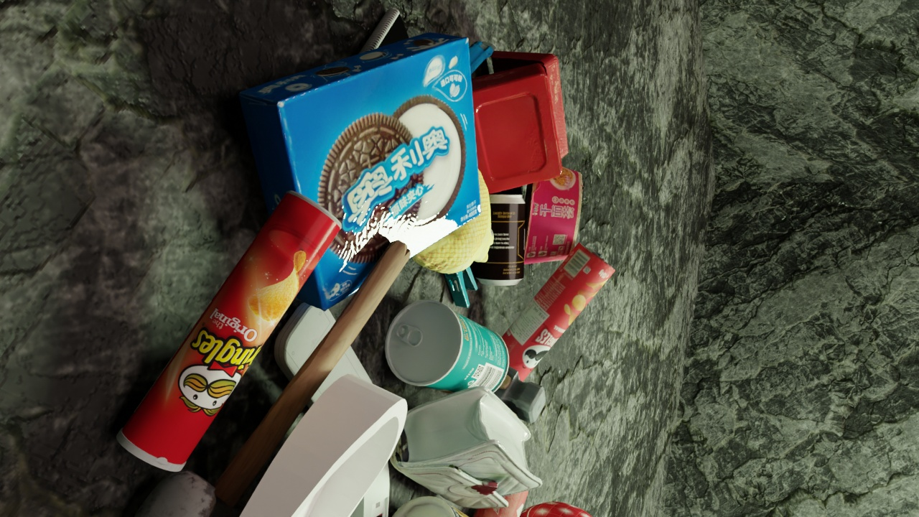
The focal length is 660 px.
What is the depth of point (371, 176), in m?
0.602
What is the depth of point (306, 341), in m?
0.655
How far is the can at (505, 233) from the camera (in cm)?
95.5
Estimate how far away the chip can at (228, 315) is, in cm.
49.4
